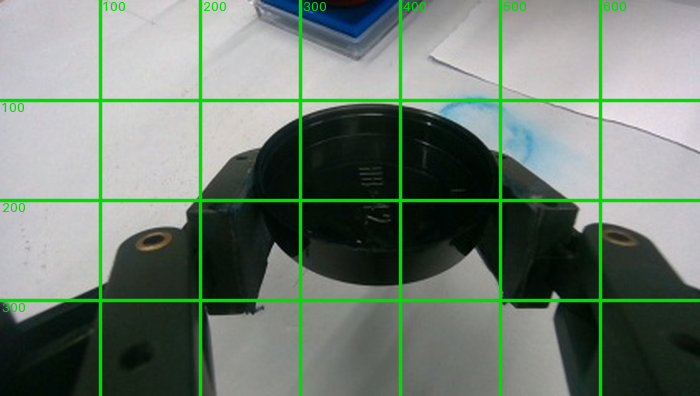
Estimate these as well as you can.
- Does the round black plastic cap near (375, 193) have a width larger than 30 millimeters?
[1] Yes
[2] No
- 1
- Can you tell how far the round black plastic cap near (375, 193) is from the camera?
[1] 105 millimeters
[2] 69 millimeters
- 1
